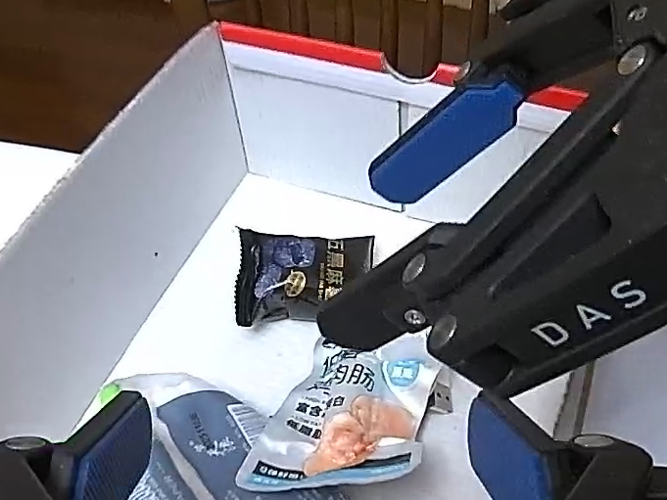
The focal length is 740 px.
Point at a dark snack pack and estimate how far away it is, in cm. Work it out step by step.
Pixel: (305, 265)
Edges: (301, 320), (306, 236)
Size in pixels = √((306 - 301)² + (320 - 236)²) = 84 px
Real size ≈ 4.2 cm
Distance = focal length × real size / size in pixels = 740 × 4.2 / 84 = 37.0 cm
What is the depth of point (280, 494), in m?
0.27
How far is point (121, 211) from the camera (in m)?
0.34
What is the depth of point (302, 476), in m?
0.28
